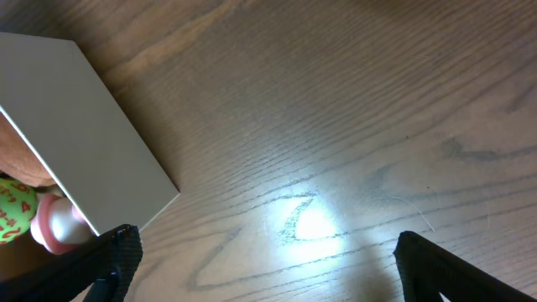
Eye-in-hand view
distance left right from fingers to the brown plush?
Just about 19.8 centimetres left.
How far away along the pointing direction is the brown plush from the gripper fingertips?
That'd be 11.9 centimetres.
